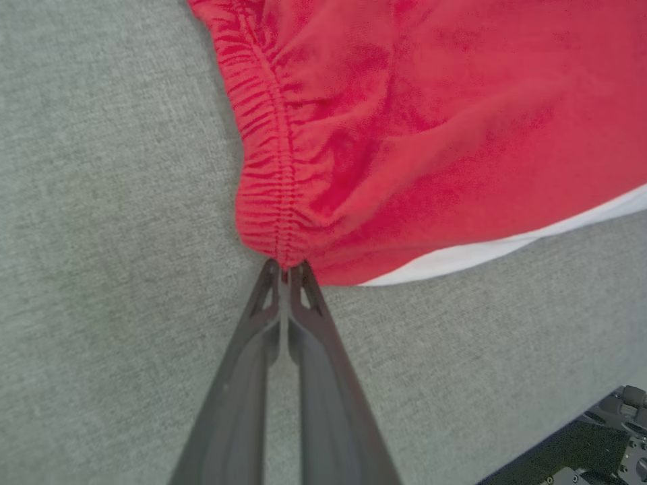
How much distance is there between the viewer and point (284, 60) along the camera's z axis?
0.10 m

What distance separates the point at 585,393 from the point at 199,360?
0.15m

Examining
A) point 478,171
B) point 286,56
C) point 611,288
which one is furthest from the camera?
point 611,288

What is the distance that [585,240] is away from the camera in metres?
0.15

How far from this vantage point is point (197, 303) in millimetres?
93

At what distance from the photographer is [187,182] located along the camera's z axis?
0.314 ft

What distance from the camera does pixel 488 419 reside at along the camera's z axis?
12.5 centimetres

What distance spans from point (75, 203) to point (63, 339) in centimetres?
3.9

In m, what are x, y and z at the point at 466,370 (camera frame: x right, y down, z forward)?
(0.049, 0.045, 0.122)

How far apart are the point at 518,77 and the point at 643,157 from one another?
6.6 centimetres

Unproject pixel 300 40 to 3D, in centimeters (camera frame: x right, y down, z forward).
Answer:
(-0.8, -6.7, 10.5)

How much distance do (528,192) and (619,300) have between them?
2.72 inches

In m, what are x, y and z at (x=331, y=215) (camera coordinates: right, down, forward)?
(0.002, -0.008, 0.101)

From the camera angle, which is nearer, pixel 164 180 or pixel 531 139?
pixel 164 180

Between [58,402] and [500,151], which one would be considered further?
[500,151]

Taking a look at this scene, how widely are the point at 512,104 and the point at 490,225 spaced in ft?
0.15

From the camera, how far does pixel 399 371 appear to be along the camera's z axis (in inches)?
4.44

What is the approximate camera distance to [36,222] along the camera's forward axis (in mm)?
82

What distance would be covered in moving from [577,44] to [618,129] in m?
0.04

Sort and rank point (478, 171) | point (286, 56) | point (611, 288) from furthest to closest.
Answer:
1. point (611, 288)
2. point (478, 171)
3. point (286, 56)

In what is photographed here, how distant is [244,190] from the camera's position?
0.319 feet

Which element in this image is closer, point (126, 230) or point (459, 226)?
point (126, 230)

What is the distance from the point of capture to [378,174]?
0.11 metres
